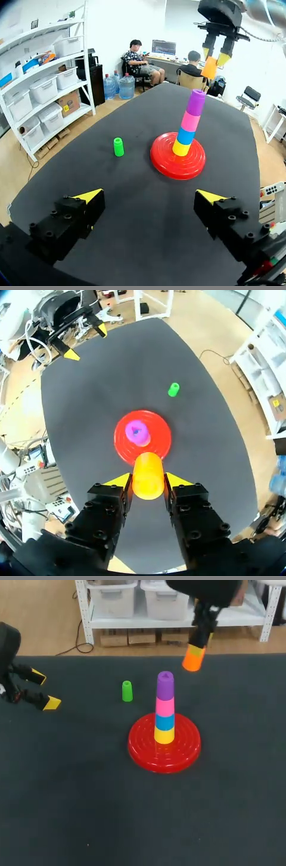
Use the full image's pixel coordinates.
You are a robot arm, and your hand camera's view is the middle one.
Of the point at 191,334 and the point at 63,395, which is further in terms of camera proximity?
the point at 191,334

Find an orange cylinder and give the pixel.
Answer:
(148, 474)

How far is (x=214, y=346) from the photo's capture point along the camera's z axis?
1185mm

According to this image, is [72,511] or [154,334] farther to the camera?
[72,511]

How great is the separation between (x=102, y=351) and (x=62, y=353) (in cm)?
28.2

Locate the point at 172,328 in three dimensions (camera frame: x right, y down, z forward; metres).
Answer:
(0.382, -1.438, 1.250)

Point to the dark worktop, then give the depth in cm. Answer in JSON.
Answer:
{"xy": [88, 403], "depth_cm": 40.4}

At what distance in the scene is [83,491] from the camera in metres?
0.376

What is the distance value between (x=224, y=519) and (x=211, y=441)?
0.342 meters

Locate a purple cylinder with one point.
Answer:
(137, 433)

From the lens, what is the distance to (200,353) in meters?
1.189

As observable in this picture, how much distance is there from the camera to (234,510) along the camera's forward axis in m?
0.338

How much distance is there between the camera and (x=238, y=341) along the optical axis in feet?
3.841

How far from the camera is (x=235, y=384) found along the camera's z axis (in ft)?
3.674

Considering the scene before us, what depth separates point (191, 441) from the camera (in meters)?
0.378

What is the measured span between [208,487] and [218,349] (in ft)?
5.611

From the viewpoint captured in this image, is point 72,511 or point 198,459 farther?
point 72,511

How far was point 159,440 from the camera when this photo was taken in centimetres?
36.2

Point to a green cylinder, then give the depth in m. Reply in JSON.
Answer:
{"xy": [172, 389], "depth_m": 0.352}

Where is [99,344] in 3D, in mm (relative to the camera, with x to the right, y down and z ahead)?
(-203, -391, 432)

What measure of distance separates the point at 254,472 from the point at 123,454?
5.251 ft
